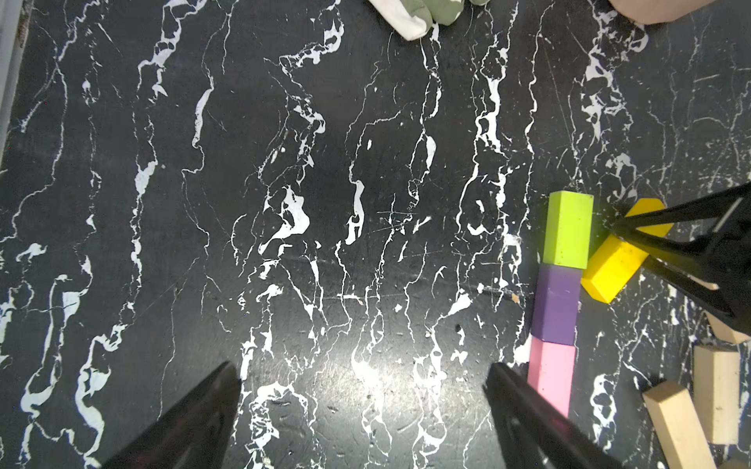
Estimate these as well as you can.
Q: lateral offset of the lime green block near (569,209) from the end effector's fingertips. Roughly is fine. Right 0.17 meters
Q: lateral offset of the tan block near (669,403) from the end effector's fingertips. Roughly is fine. Right 0.26 meters
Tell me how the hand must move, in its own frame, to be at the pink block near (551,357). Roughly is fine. Right 0.15 meters / down 0.10 meters / forward 0.09 meters
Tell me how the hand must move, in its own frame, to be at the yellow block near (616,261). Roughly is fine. Right 0.21 meters / down 0.03 meters / forward 0.12 meters
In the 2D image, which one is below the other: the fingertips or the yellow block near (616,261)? The fingertips
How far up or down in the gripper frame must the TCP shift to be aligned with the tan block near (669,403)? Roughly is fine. Down 0.14 meters
